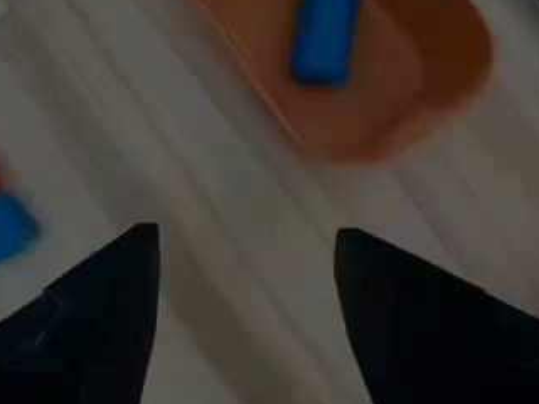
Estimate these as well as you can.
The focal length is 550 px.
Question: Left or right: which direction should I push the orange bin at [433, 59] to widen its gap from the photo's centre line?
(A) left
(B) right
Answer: B

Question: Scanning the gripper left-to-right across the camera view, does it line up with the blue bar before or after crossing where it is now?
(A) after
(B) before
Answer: A

